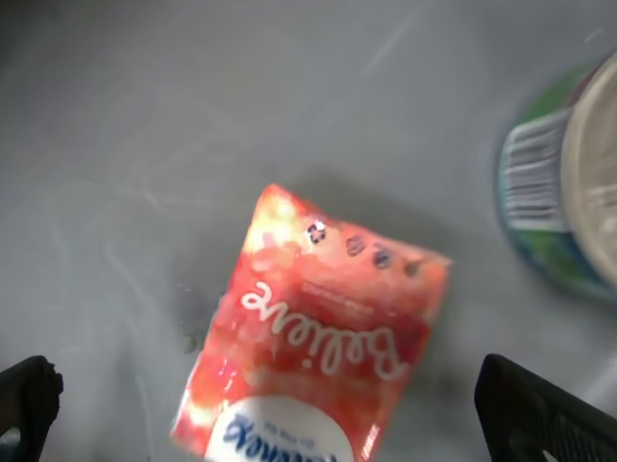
- In the wrist-mounted camera's frame, is an up or a down shift needed to point at the can near (550,216)?
= up
- Quick one: depth of the can near (550,216)? (in inches)
= 4.3
- Does the end effector need a leftward or rightward shift to align with the can near (550,216)?
= right
